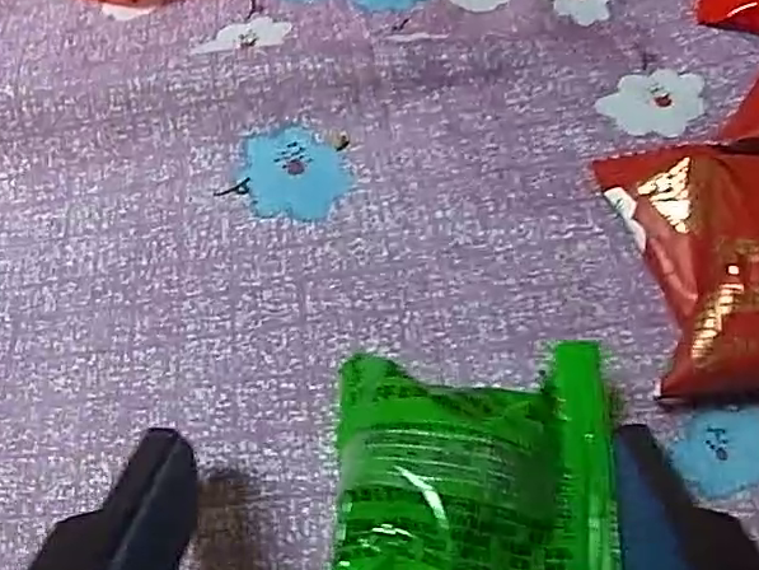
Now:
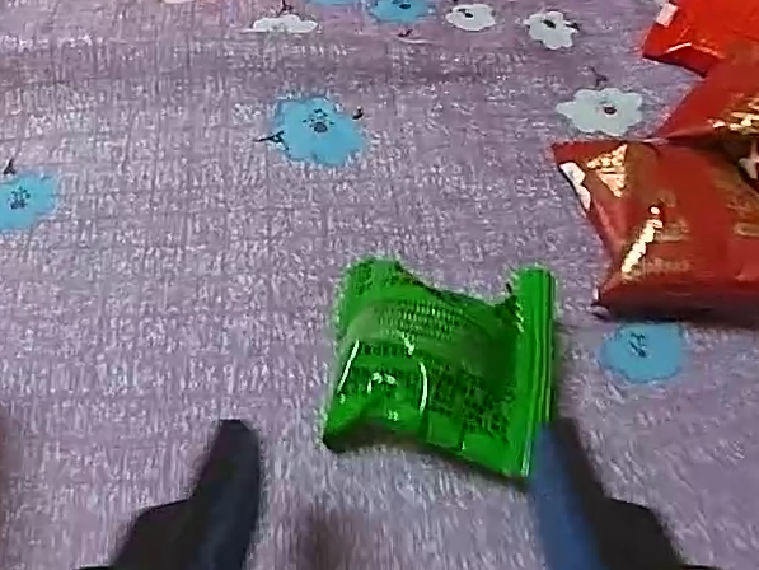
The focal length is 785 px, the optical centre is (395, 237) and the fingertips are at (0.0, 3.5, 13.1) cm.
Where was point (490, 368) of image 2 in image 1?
[530, 495]
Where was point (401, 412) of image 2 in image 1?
out of view
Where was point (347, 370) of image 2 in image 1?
[344, 525]
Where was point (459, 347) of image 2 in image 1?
[487, 478]
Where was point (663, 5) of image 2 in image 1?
out of view
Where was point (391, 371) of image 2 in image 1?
[401, 521]
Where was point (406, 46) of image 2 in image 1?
[397, 46]
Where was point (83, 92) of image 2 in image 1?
[14, 154]
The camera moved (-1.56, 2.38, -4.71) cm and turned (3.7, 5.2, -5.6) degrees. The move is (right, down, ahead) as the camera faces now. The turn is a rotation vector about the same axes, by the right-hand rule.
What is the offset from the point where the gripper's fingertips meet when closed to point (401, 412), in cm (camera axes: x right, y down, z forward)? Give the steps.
Match in image 1: out of view, so can't triangulate
Depth by eye ≈ 14.5 cm
Right of the camera = (x - centre x) · depth / focal length = (401 - 395) · 14.5 / 785 = 0.1 cm
Down from the camera = (y - centre y) · depth / focal length = (412 - 237) · 14.5 / 785 = 3.2 cm
From the fingertips = (right, down, depth) - fingertips = (0.1, 3.2, 14.5) - (0.0, 3.5, 13.1) = (0.1, -0.3, 1.4) cm
Would closing now pinch that exact spot? maybe
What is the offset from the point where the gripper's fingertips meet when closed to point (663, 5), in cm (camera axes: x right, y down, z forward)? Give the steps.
Match in image 1: out of view, so can't triangulate
Depth by eye ≈ 26.6 cm
Right of the camera ≈ 9.8 cm
Down from the camera ≈ -8.5 cm
From the fingertips = (right, down, depth) - fingertips = (9.8, -8.5, 26.6) - (0.0, 3.5, 13.1) = (9.8, -12.0, 13.5) cm
Would closing now pinch that exact spot? no
